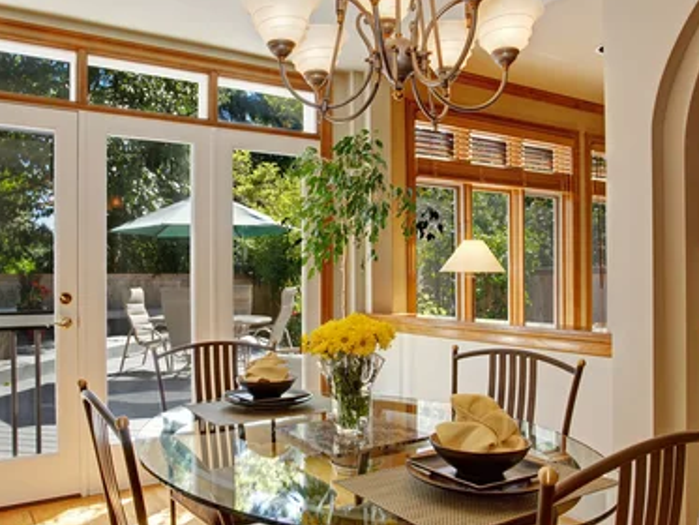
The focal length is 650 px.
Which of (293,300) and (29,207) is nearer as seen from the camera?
(29,207)

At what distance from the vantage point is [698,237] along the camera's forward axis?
260cm

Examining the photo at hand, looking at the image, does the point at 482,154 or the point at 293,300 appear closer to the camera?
the point at 293,300

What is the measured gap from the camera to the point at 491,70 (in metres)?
4.82

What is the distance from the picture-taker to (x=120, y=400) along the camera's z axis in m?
3.57

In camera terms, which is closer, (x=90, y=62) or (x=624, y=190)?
(x=624, y=190)

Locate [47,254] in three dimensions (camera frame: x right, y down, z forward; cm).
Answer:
(-159, -4, 335)

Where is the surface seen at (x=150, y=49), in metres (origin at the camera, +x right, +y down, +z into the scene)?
(-1.13, -1.20, 3.63)

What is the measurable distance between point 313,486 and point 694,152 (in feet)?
6.57

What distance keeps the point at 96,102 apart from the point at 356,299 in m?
2.01

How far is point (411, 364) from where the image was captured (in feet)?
12.8

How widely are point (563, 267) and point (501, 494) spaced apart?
4852 millimetres

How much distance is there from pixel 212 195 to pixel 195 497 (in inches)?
99.9

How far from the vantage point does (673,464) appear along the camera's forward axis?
3.92 feet

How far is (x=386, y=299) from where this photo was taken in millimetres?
4341

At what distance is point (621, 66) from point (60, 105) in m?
2.71

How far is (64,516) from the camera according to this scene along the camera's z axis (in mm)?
3134

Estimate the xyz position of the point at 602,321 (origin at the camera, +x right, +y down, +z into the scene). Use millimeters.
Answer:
(2402, 565, 6346)

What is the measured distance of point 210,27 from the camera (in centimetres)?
351

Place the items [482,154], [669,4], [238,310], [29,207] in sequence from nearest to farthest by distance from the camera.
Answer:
1. [669,4]
2. [29,207]
3. [238,310]
4. [482,154]

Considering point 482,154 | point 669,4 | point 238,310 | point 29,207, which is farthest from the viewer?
point 482,154

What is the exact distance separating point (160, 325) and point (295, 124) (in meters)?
1.52

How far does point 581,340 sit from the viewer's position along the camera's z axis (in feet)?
9.58
